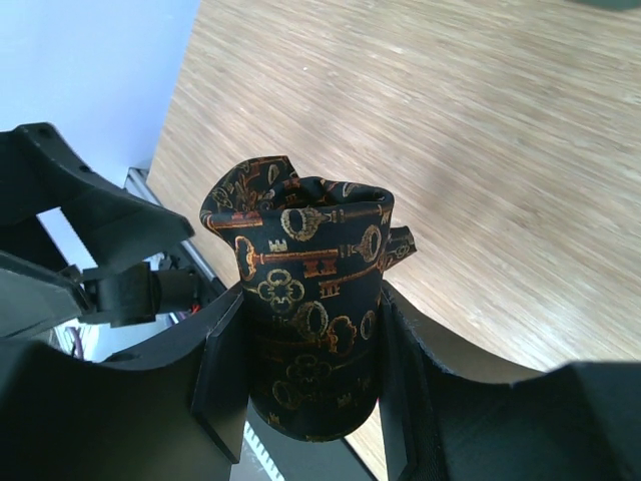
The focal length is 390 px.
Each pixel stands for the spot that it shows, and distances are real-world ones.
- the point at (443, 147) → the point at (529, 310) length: 14.7 centimeters.
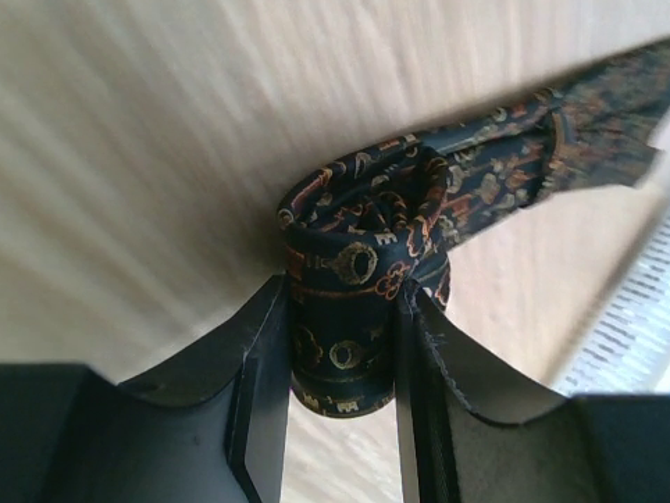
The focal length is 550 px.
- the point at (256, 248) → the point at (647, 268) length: 51.5 centimeters.
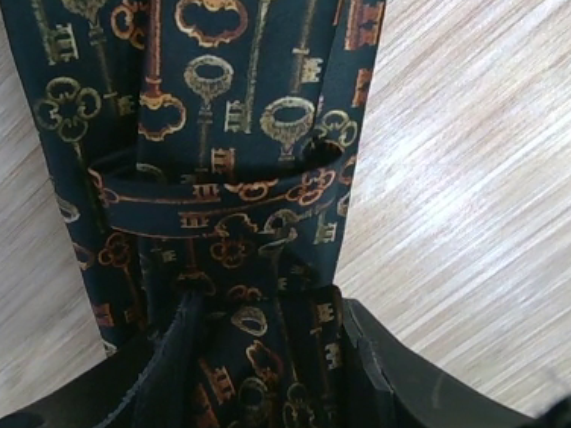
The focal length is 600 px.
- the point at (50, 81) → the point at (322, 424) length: 8.1 centimeters.
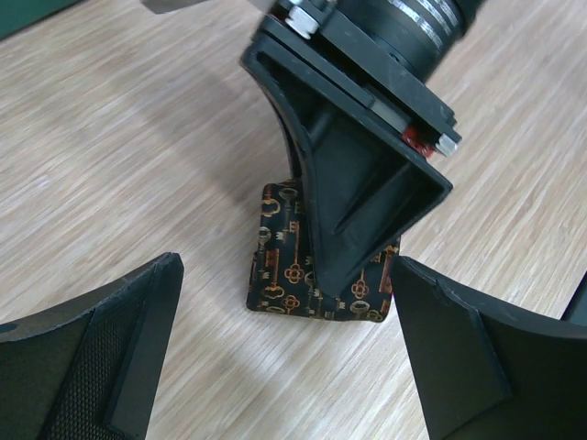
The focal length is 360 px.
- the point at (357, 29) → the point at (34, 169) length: 21.4 centimeters.
